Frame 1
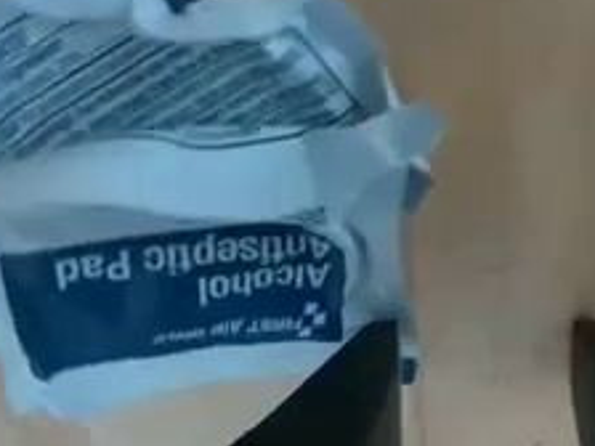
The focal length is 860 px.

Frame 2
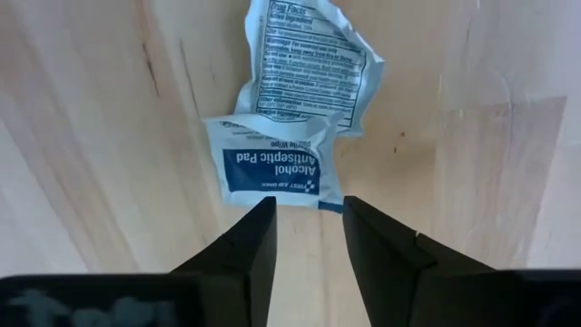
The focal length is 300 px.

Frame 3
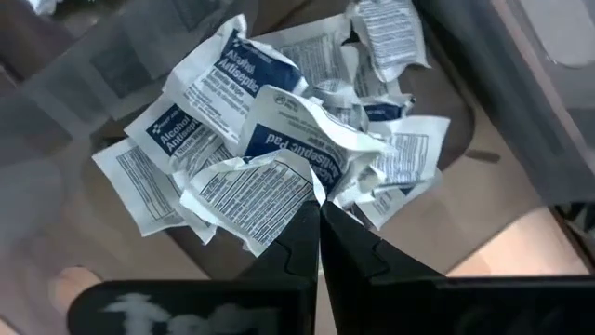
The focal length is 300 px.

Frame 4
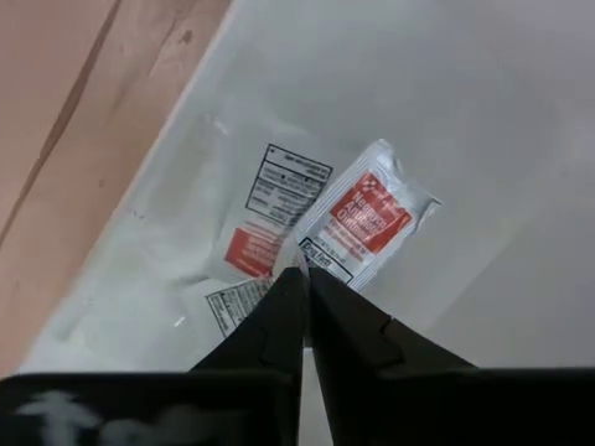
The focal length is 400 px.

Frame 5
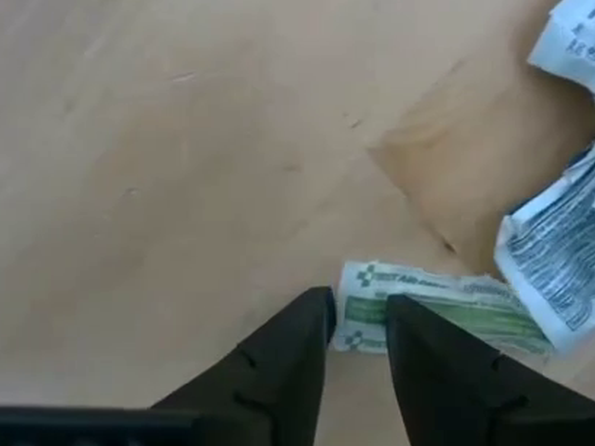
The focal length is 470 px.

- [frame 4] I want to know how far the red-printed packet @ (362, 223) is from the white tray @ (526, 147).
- around 67 mm
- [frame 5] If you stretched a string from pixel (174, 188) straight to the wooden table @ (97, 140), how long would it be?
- around 14 mm
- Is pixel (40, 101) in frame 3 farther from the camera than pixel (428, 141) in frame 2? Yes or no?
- yes
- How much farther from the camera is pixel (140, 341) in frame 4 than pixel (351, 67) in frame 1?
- 71 mm
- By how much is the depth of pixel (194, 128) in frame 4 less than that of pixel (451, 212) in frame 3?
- 47 mm
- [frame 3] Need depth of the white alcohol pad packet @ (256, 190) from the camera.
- around 123 mm
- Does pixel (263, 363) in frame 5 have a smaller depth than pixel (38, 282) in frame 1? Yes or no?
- yes
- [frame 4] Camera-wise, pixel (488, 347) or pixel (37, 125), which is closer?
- pixel (37, 125)
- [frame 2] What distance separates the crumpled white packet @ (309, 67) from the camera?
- around 97 mm
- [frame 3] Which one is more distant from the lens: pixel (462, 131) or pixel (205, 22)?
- pixel (462, 131)
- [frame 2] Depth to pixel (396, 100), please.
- around 102 mm
